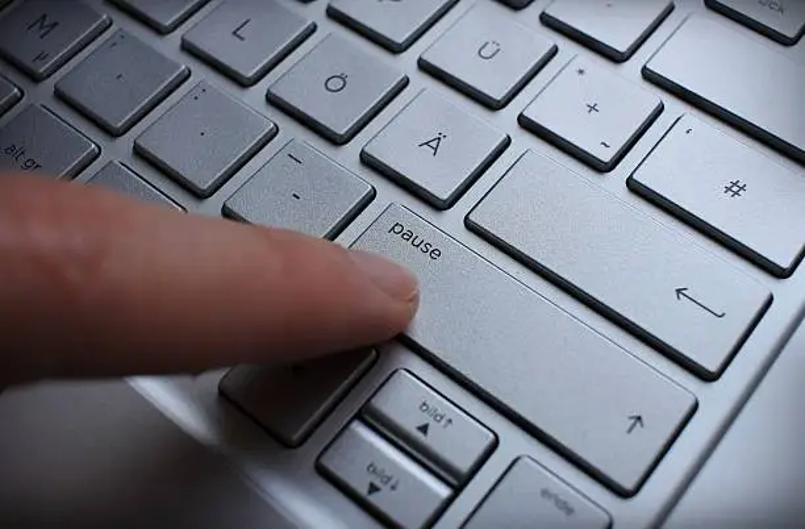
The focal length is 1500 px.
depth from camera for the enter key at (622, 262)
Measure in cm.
Its depth is about 22.3 centimetres.
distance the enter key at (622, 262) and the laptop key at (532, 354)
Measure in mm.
That's roughly 20 millimetres.
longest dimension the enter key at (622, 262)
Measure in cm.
Around 4.3 centimetres long.
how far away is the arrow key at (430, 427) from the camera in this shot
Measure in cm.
It's roughly 21.1 centimetres from the lens.
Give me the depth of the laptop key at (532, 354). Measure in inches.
Looks like 8.5 inches.
